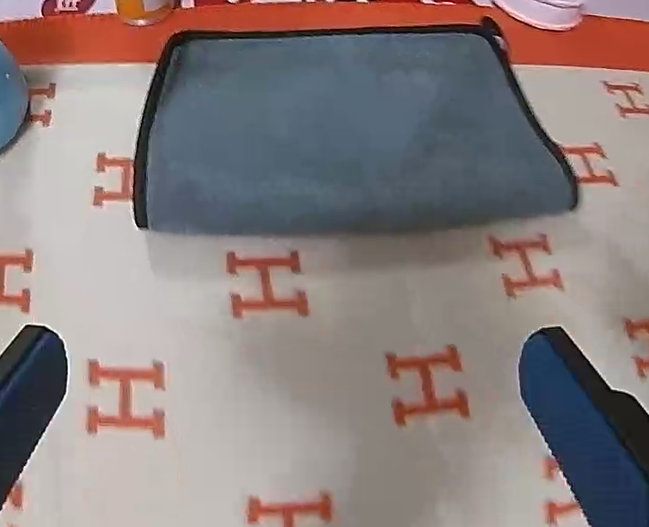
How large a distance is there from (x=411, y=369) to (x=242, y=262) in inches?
4.77

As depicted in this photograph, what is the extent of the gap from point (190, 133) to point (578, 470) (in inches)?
12.82

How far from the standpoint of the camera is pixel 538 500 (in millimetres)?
291

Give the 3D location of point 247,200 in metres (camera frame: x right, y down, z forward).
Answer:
(-0.046, -0.038, 0.330)

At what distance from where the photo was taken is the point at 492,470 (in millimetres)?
298

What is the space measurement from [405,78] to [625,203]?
0.661ft

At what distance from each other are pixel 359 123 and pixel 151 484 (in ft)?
0.89

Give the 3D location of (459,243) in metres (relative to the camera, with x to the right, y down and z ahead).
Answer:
(0.089, -0.012, 0.359)

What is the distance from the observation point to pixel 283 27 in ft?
1.42

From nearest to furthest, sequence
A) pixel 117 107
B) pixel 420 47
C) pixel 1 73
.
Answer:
pixel 1 73
pixel 117 107
pixel 420 47

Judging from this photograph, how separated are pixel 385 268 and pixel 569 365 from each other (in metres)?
0.25

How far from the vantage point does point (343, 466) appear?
0.29 metres

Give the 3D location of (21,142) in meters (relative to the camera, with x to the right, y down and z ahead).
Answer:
(-0.226, -0.085, 0.360)

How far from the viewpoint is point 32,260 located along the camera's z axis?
323mm

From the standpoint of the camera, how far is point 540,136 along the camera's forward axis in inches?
14.97

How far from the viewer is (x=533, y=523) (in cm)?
28.4

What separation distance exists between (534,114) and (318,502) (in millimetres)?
315

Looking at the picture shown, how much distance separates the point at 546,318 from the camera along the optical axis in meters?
0.34

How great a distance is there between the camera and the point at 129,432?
28.8cm

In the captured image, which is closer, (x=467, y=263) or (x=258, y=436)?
(x=258, y=436)

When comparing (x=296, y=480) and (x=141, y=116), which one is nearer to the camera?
(x=296, y=480)

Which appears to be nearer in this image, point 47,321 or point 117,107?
point 47,321

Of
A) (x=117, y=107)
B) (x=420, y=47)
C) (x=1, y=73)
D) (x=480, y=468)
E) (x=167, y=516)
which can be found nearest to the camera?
(x=167, y=516)
